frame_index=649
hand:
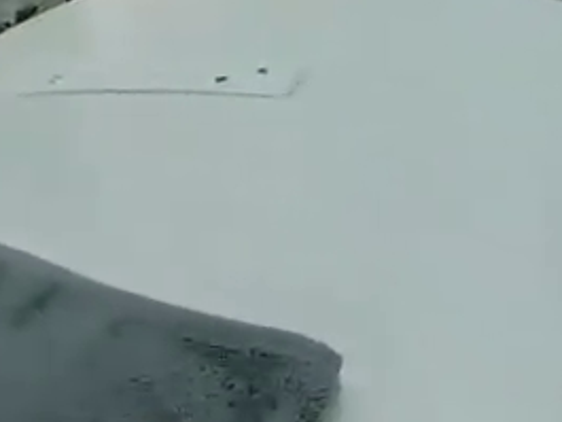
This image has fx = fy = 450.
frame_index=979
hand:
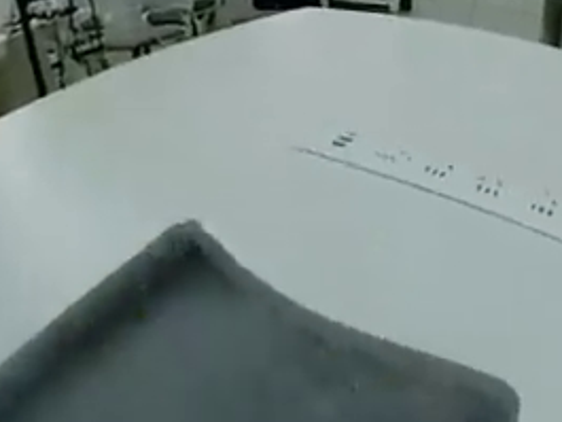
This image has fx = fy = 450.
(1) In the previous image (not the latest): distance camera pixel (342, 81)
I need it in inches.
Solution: About 13.1 inches.
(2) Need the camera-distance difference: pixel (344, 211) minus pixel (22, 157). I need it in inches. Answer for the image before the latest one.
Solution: About -3.0 inches.
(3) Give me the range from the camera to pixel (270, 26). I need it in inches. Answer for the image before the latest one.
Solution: About 18.6 inches.
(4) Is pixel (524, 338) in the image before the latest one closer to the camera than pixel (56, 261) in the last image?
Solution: Yep.
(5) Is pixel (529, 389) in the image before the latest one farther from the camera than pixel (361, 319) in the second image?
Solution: Nope.
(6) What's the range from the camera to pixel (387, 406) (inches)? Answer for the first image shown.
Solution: About 5.2 inches.
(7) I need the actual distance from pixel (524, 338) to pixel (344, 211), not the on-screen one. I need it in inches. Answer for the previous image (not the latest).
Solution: About 4.0 inches.
